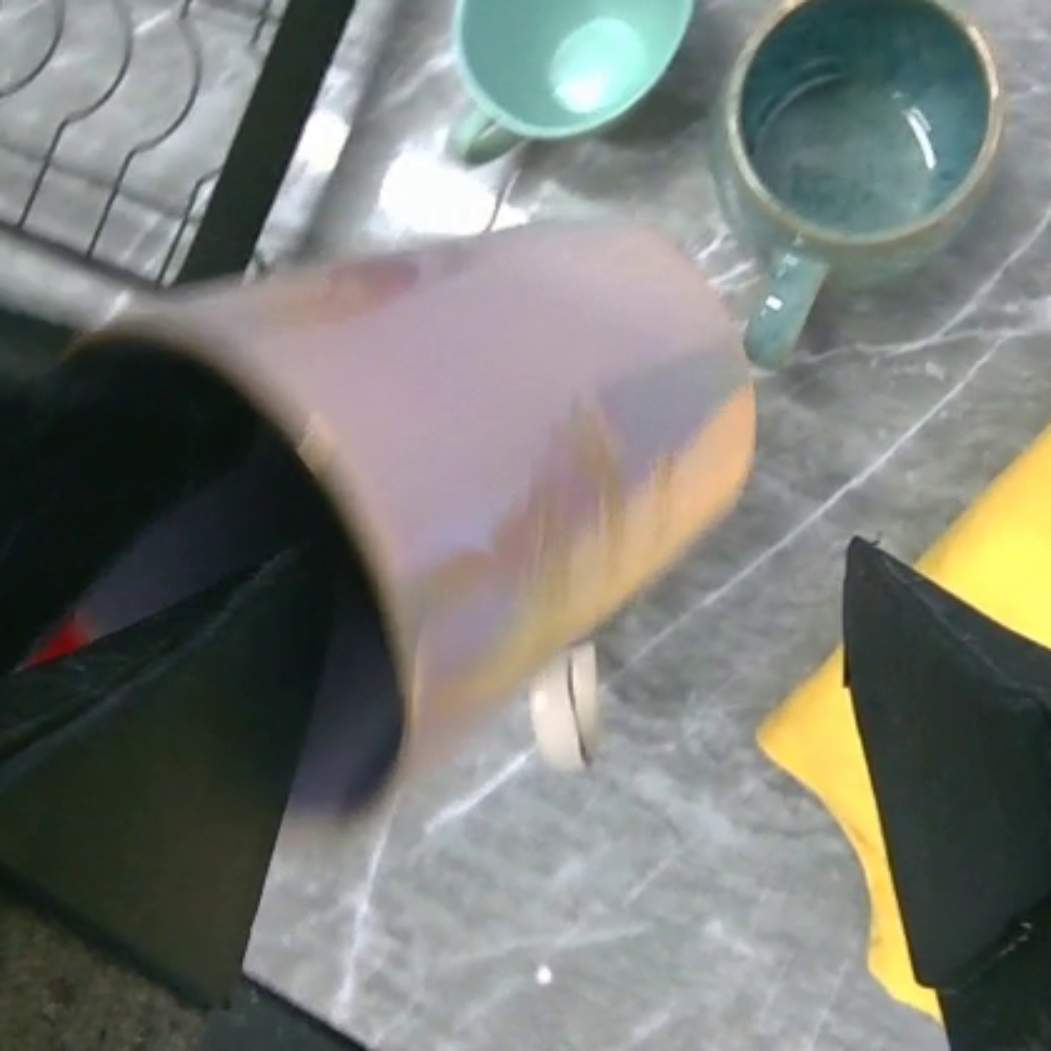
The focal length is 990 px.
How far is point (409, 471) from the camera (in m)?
0.13
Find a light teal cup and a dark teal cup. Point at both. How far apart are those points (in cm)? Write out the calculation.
Light teal cup: at (569, 13), depth ~ 41.2 cm
Dark teal cup: at (857, 103), depth ~ 40.0 cm
Offset across the image ~ 12.5 cm
Depth offset = 41.2 - 40.0 = 1.2 cm
Total distance = sqrt(offset across the image**2 + depth offset**2) = sqrt(12.5**2 + 1.2**2) = 12.6 cm
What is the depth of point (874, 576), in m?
0.13
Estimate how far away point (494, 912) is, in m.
0.44
